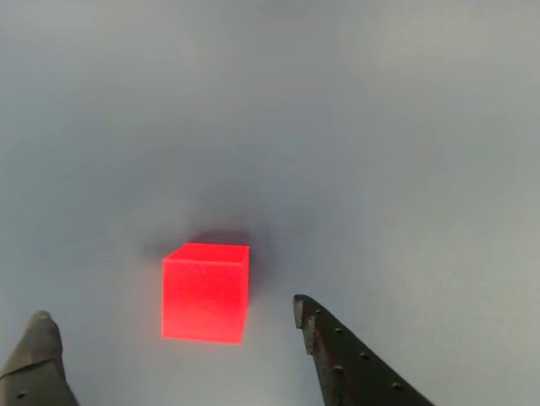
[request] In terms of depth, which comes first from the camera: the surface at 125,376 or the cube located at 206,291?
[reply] It looks like the cube located at 206,291 is nearer.
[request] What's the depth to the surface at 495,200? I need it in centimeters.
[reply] It's about 16.5 cm away.
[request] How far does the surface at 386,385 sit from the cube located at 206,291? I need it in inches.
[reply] It comes to 2.9 in.
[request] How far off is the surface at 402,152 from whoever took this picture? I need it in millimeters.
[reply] Roughly 160 mm from the viewpoint.
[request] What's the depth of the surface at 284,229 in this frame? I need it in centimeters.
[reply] Roughly 15.9 cm.
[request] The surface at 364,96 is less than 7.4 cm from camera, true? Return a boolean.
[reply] False
